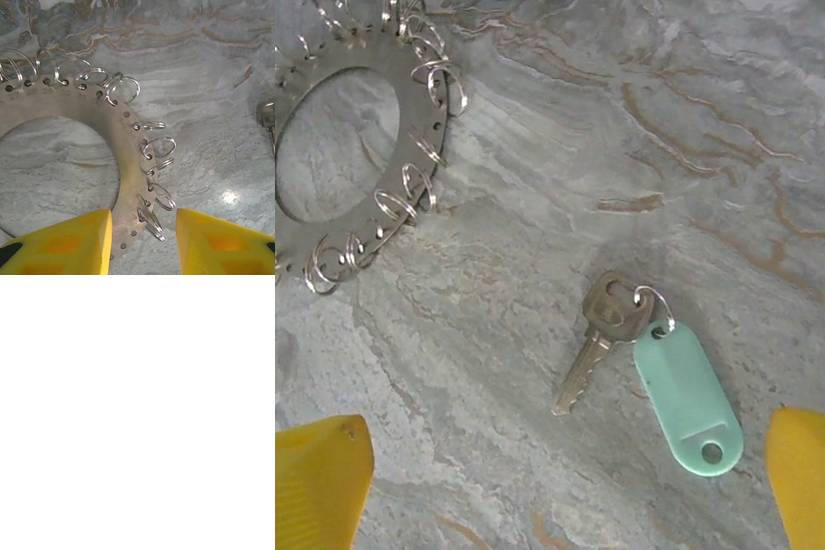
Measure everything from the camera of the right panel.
* **left or right the mint-green tag at 684,402:** Right
* **the key at 591,340 side-to-side offset:** Right 1 cm
* **axial distance tip to the mint-green tag at 684,402:** 5 cm
